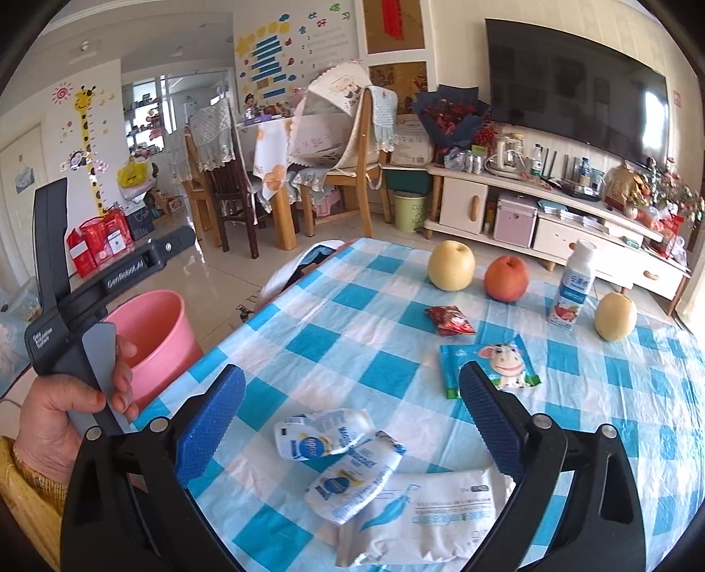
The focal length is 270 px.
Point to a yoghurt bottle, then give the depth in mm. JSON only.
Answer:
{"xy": [573, 286], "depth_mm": 296}

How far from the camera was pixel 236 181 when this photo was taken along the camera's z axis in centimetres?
130.4

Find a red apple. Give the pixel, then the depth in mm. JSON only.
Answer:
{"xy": [507, 277], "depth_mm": 369}

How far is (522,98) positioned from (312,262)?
1.52m

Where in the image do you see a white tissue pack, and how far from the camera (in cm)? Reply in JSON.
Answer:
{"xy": [428, 515], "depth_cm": 15.6}

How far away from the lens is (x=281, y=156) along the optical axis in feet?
4.21

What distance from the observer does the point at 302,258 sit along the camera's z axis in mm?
502

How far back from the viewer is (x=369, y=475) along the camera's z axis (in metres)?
0.18

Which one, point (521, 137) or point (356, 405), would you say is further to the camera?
point (521, 137)

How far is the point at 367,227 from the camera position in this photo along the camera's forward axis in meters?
1.54

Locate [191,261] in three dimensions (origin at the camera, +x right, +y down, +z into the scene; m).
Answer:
(-1.150, -0.213, 1.658)

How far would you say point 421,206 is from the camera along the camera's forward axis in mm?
1568

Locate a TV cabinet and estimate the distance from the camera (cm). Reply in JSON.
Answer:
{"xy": [529, 207], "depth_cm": 111.7}

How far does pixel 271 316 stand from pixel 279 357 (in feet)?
0.28

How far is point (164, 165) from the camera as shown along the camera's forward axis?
104.45 inches

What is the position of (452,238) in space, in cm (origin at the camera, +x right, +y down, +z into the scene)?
(59.3, -31.8, 154.4)

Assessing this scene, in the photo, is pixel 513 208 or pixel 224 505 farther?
pixel 513 208

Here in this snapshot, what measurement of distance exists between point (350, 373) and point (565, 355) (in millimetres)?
303

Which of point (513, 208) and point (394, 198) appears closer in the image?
point (513, 208)

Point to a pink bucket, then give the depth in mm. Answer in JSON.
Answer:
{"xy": [154, 335], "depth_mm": 415}

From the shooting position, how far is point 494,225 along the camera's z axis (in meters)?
1.33

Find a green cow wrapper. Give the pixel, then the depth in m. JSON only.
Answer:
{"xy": [489, 363], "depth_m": 0.276}

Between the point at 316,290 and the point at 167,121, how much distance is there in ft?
14.73
